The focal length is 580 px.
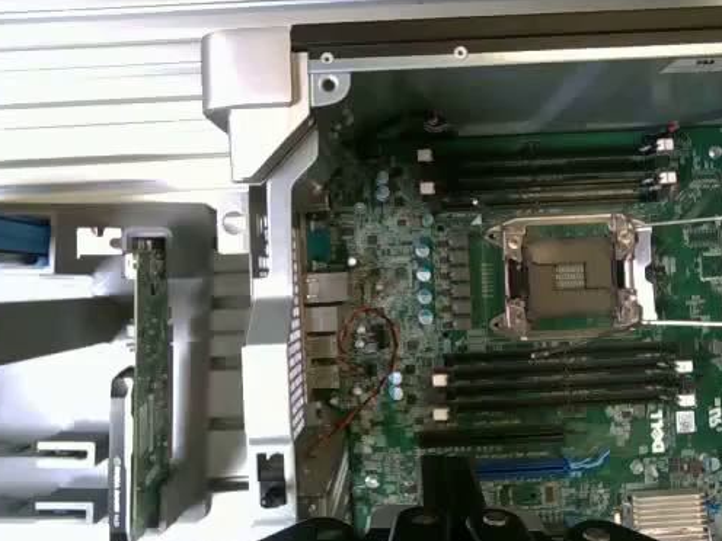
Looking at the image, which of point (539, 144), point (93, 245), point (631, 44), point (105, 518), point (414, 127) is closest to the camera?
point (631, 44)

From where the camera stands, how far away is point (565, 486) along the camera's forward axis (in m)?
0.353

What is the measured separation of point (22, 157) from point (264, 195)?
263 millimetres

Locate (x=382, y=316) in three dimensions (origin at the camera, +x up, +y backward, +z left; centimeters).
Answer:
(-2.9, -36.2, -1.4)

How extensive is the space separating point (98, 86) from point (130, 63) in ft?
0.089

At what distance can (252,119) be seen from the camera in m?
0.218

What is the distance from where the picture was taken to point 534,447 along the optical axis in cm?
35.5

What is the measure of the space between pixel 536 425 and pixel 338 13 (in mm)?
302

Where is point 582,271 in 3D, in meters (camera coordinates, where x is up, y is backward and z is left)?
(0.000, -0.355, -0.141)

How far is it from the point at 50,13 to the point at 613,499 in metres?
0.496

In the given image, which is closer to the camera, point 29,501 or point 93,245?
point 93,245

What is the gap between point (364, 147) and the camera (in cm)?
36.6

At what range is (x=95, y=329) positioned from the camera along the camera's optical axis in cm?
36.2

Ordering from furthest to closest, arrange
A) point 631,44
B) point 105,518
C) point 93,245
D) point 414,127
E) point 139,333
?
point 105,518, point 414,127, point 139,333, point 93,245, point 631,44

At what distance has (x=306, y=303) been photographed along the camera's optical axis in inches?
13.30

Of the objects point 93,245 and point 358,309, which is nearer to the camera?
point 93,245

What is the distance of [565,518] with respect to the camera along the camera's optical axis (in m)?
0.353

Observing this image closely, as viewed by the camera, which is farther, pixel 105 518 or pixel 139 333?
pixel 105 518

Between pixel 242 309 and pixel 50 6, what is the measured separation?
250 millimetres

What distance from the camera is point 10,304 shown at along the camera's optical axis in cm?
28.2

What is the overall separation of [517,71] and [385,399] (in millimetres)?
216

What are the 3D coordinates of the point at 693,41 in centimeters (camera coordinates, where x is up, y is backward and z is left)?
(8.7, -20.6, -12.6)

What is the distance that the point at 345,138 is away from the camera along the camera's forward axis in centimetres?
34.5
